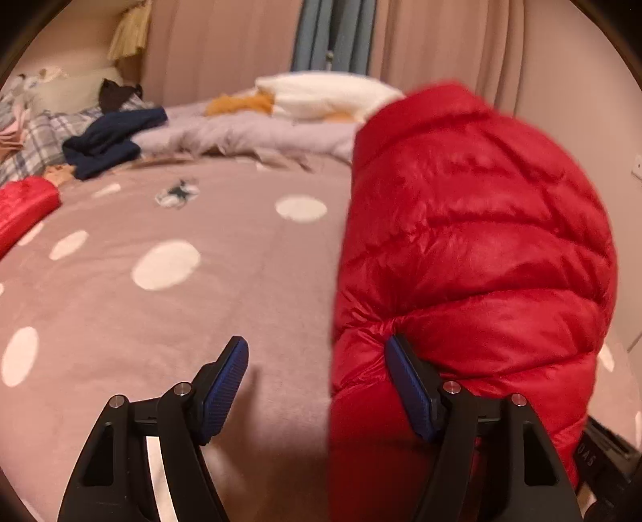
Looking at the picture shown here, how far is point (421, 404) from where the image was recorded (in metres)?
0.07

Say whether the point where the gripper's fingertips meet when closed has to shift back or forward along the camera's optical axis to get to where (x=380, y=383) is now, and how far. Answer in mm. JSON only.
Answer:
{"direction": "back", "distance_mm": 34}

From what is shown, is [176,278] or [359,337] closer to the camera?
[359,337]

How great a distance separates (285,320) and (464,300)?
119 millimetres

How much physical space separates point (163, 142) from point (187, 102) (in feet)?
3.13

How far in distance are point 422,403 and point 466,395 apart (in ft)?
0.05

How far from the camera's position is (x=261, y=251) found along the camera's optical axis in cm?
23.0

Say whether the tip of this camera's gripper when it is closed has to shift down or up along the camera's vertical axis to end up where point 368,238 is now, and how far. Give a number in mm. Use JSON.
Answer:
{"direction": "up", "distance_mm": 54}

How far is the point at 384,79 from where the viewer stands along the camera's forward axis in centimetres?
91.9

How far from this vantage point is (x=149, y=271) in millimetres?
186

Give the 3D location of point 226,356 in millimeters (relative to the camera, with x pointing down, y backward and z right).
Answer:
(30, -85, -35)

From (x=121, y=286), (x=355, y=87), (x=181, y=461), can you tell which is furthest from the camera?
(x=355, y=87)

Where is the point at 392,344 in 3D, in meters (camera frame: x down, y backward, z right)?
(0.028, -0.094, 0.029)

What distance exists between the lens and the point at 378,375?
0.329 feet

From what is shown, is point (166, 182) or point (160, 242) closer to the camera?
point (160, 242)

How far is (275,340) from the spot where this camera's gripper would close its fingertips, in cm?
4.1

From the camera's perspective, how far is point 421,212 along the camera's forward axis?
0.11 meters

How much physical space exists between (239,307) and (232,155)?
0.40 metres

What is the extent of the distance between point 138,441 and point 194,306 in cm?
12.8

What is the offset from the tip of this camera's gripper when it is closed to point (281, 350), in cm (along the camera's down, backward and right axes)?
(1.3, -2.2, -2.5)

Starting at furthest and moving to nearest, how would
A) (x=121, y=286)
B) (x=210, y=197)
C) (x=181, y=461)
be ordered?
(x=210, y=197) → (x=121, y=286) → (x=181, y=461)

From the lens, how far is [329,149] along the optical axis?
0.43 meters

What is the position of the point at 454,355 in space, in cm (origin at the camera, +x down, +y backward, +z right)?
(3.1, -8.2, 5.2)

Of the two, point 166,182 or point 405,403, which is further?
point 166,182

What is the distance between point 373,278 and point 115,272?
22.8 centimetres

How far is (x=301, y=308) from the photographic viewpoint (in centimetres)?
18.3

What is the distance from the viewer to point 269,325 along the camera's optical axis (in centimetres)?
16.7
